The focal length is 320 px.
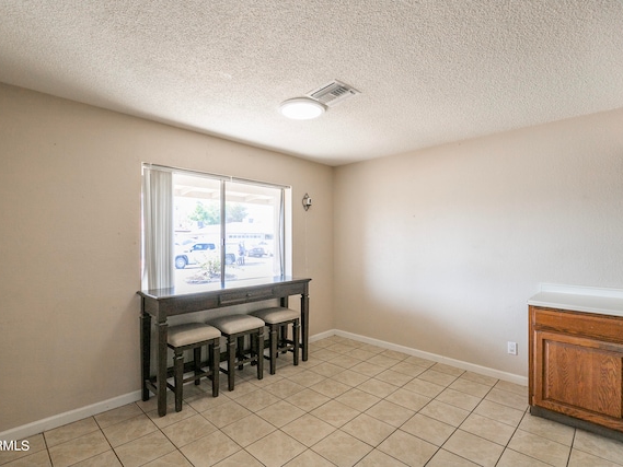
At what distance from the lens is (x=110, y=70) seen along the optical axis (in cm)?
200

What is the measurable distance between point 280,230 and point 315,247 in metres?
0.60

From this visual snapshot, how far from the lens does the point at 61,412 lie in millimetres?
2327

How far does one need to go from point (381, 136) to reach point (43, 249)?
308cm

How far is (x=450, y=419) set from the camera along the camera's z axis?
2504mm

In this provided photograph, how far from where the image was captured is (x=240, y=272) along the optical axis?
369 cm

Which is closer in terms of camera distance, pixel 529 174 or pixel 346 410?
pixel 346 410

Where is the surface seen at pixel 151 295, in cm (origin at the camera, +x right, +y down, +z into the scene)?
(-130, 51, 257)

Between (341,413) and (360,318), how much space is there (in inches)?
75.7

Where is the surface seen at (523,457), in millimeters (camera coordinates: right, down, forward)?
(1332, 1412, 2079)

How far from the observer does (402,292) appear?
4002 millimetres

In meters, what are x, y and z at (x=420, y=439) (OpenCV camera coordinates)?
(0.75, 1.42, 2.25)

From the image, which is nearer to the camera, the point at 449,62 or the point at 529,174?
the point at 449,62

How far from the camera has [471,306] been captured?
3447mm

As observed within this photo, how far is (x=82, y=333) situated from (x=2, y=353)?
0.46 m

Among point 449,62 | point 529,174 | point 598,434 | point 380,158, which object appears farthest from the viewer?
point 380,158

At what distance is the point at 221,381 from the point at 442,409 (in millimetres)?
1987

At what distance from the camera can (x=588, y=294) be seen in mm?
2791

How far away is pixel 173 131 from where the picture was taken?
3007 millimetres

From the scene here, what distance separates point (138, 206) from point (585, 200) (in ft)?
12.6

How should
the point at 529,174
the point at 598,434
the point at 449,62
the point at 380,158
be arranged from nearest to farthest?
1. the point at 449,62
2. the point at 598,434
3. the point at 529,174
4. the point at 380,158

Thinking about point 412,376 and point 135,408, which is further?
point 412,376

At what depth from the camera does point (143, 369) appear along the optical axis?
2.70 metres
